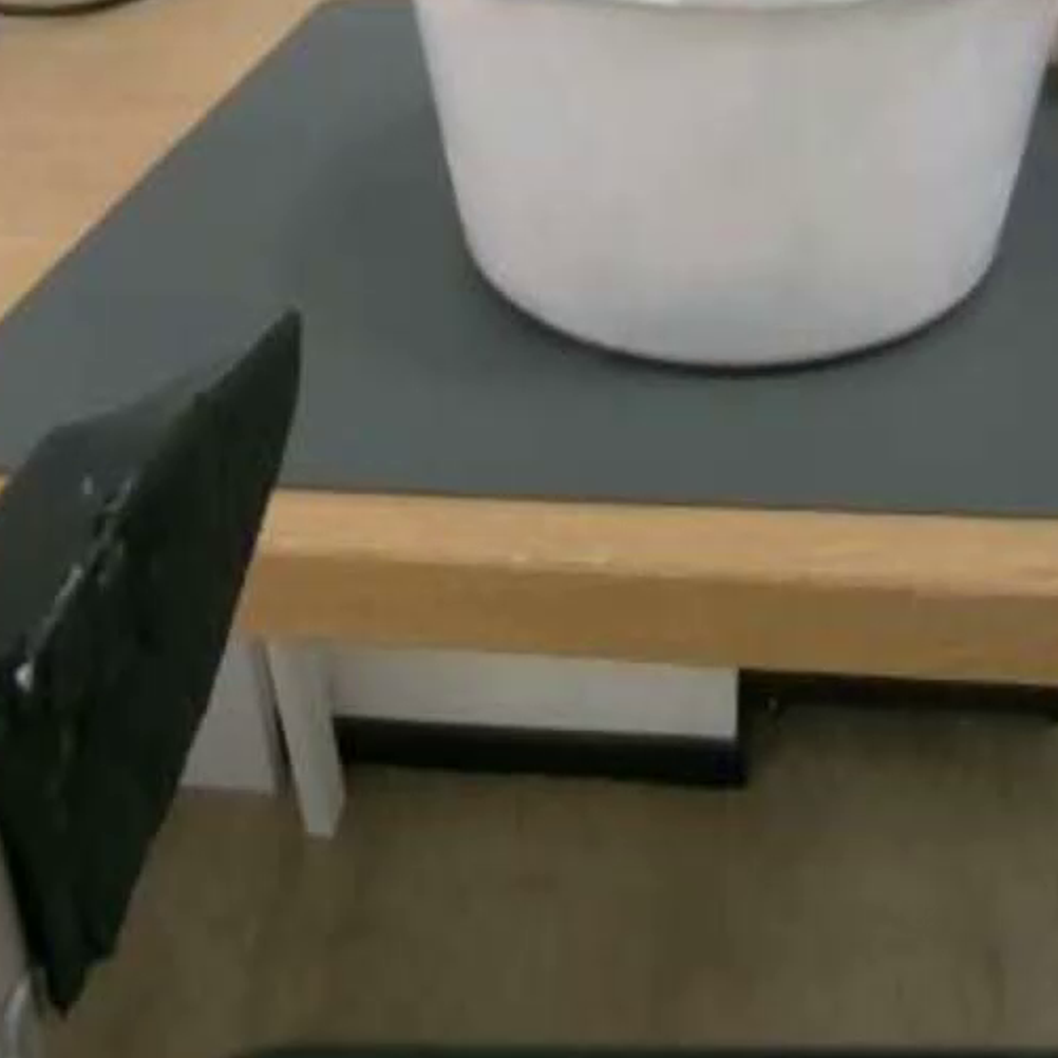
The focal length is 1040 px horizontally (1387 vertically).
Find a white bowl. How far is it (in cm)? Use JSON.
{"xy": [735, 45], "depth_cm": 25.9}
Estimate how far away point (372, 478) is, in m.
0.293
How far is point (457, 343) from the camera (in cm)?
34.1
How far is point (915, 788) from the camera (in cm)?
125.1
